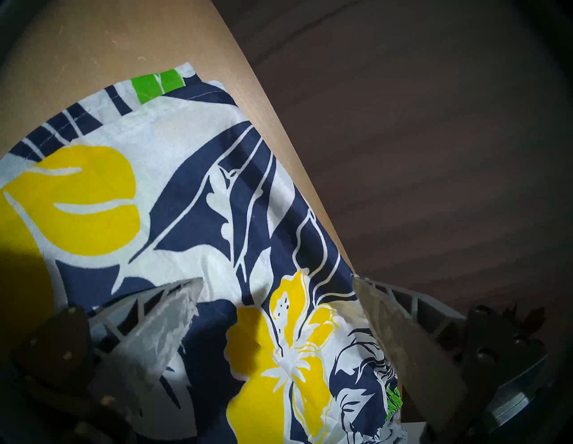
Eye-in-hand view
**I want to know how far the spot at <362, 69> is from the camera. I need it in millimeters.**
The spot at <362, 69> sits about 640 millimeters away.

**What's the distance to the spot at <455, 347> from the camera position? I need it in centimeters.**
Around 5.4 centimeters.

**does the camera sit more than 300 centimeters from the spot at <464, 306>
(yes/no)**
no

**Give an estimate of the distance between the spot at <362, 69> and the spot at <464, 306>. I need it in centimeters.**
I'd say 132.2 centimeters.

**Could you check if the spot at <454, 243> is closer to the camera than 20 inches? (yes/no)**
no

